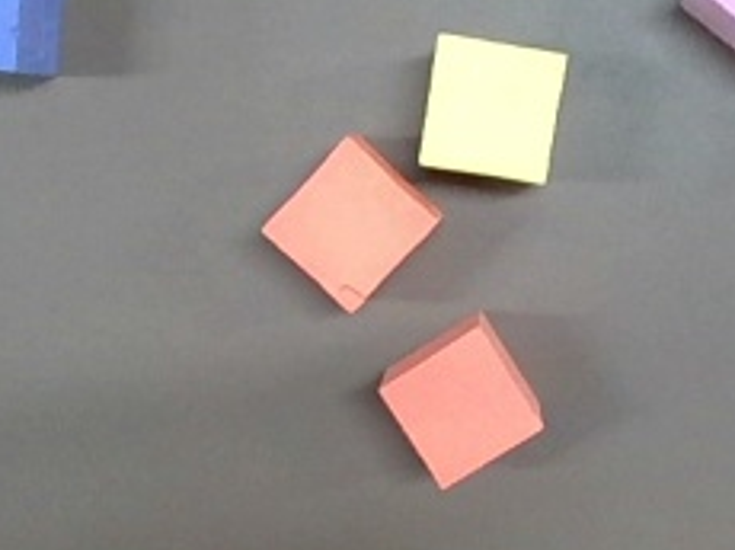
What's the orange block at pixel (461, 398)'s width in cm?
6.4 centimetres
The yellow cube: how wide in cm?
5.7 centimetres
